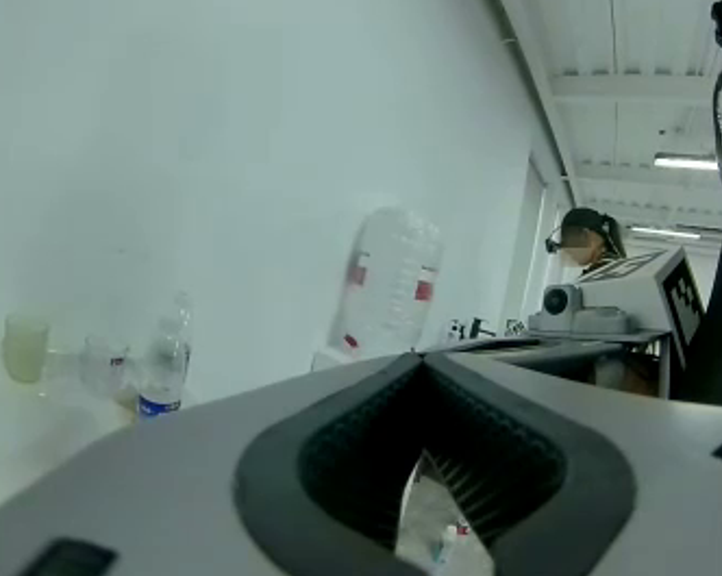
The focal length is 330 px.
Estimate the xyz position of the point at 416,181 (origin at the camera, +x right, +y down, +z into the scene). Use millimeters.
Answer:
(221, -429, 1270)

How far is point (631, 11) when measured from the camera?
1073 mm

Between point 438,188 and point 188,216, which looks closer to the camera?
point 188,216

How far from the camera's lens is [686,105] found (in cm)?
156.0

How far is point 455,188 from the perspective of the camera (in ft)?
5.003

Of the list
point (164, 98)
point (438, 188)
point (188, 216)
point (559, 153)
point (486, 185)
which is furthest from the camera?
point (559, 153)

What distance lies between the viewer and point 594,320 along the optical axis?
0.574 ft

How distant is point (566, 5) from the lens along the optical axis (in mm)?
1257

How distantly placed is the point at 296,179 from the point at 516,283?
264.2 centimetres

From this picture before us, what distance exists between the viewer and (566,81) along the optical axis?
191.7cm

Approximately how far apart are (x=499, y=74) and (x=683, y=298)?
6.983ft

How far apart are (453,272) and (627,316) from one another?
61.90 inches

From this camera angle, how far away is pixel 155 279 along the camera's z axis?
671 millimetres

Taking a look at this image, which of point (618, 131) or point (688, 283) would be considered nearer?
point (688, 283)

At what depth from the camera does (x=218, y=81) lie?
0.624m

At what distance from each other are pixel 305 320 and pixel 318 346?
0.378ft

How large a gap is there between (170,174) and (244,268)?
0.936 ft

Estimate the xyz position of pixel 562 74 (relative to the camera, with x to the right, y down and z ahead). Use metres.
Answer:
(1.593, -1.652, 1.921)

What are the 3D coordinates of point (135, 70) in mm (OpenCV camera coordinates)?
(-460, -383, 499)

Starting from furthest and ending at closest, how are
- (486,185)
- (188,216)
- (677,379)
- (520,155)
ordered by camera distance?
1. (520,155)
2. (486,185)
3. (188,216)
4. (677,379)

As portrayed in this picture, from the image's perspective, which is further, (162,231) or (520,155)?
(520,155)

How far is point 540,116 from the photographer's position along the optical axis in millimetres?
2409

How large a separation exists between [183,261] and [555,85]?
2775mm
